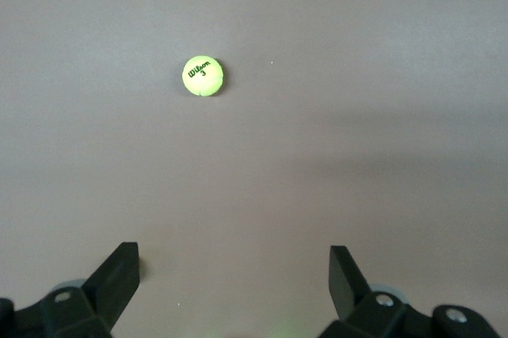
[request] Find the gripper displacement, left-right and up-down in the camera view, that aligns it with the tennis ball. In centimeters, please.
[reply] 7.5 cm to the left, 14.4 cm up
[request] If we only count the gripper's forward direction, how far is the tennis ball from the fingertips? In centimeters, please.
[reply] 38.3 cm
